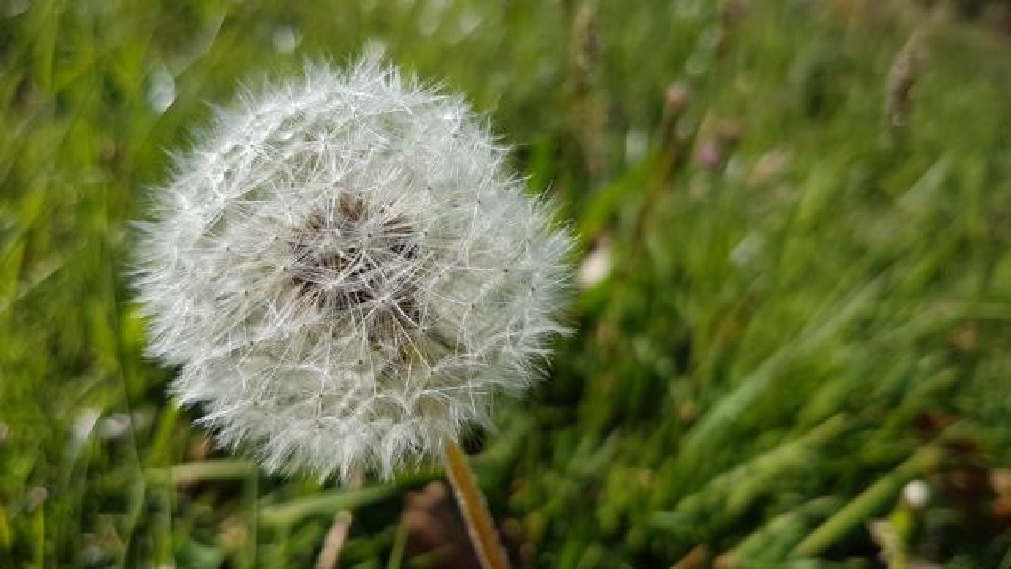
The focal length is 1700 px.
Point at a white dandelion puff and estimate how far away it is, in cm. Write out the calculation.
Pixel: (349, 272)
Endpoints: (138, 282), (564, 263)
Size in pixels = √((564 - 138)² + (282 - 263)²) = 426 px
Physical size ≈ 4.5 cm
Distance = focal length · physical size / size in pixels = 1700 · 4.5 / 426 = 18.0 cm
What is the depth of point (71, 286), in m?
0.23
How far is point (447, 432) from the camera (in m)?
0.18
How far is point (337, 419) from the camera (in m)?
0.18
